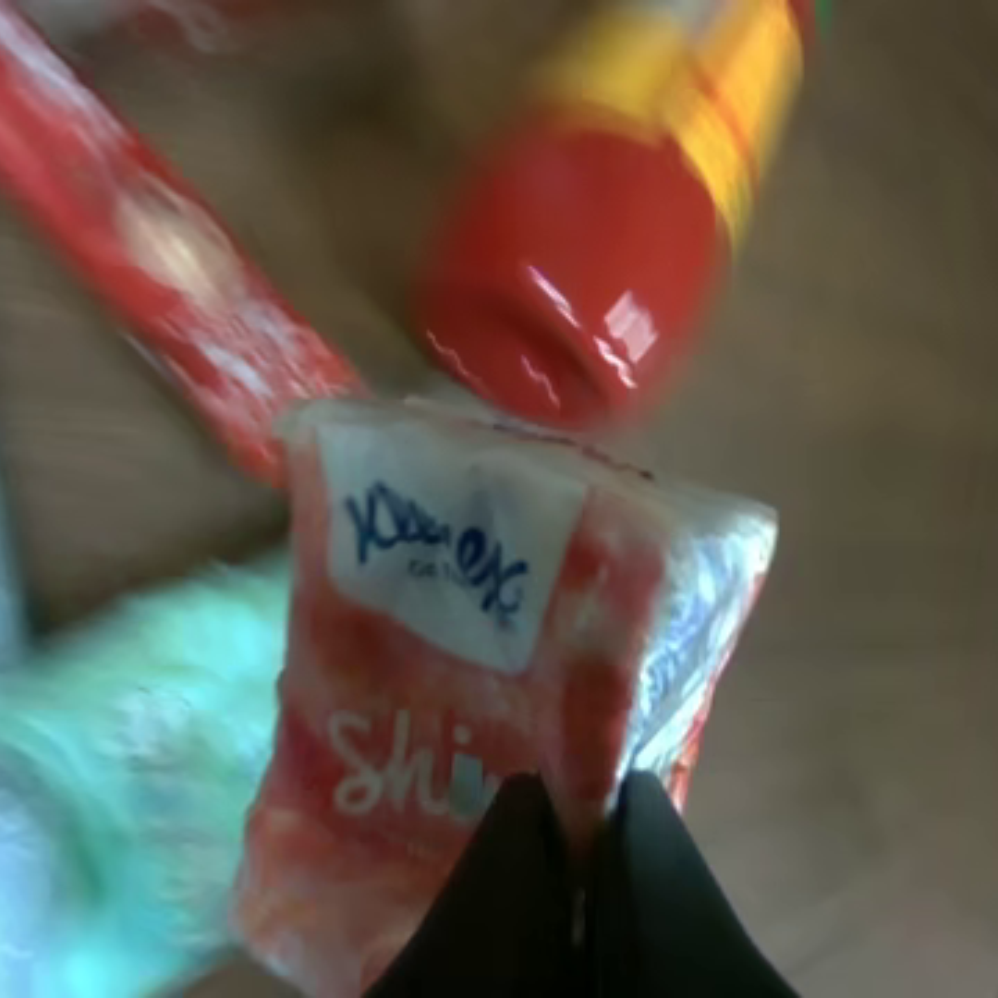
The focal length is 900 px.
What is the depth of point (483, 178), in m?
0.189
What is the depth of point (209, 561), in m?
0.192
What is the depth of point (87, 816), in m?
0.161
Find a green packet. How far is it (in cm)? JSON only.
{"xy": [128, 722], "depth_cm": 16.1}
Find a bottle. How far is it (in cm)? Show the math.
Position in the image: (586, 239)
Edges: (506, 135), (735, 242)
Size in pixels = sqrt((735 - 506)**2 + (242 - 135)**2) = 253 px
Actual size ~ 5.7 cm
Depth = focal length * actual size / size in pixels = 900 * 5.7 / 253 = 20.3 cm
